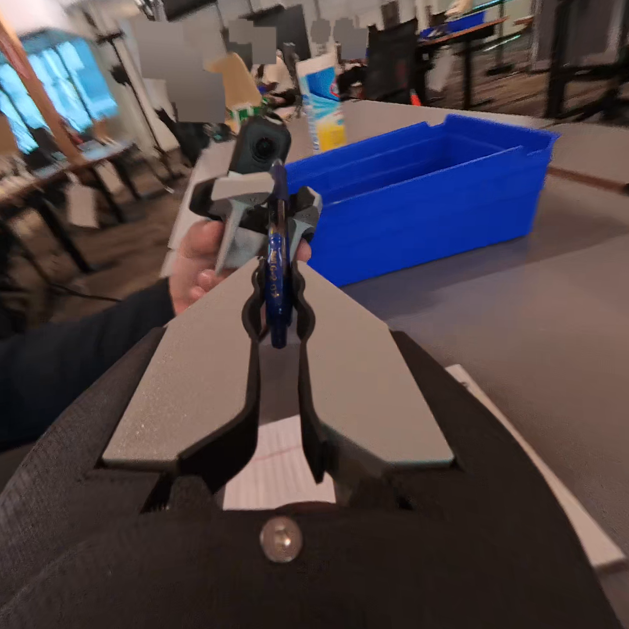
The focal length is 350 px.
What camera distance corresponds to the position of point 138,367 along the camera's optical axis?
0.080m

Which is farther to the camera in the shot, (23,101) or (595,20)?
(23,101)

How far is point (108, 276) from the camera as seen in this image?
2681 millimetres

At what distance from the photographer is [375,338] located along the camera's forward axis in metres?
0.095

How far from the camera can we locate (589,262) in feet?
1.135

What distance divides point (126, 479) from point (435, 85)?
5.706 m

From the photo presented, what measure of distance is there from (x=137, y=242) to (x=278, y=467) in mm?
3481

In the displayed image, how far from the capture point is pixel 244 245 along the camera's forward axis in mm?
260

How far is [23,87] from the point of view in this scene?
4.038m

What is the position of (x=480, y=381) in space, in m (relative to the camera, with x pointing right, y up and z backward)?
(0.115, -0.046, -0.266)

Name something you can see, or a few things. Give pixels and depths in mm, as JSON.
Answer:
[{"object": "grey table", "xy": [565, 330], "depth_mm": 288}, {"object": "wipes canister", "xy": [323, 112], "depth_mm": 813}, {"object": "blue bin", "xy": [428, 203], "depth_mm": 351}]

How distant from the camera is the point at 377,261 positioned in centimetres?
38.8

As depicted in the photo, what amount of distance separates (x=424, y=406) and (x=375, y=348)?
1.9 cm

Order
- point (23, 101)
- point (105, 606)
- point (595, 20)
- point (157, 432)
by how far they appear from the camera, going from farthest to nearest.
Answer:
point (23, 101) → point (595, 20) → point (157, 432) → point (105, 606)

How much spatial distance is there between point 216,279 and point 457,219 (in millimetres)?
258

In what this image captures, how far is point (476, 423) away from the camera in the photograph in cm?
7.5

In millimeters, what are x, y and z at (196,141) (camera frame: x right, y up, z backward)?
(-904, 1314, -2533)

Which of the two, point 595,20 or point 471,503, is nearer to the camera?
point 471,503
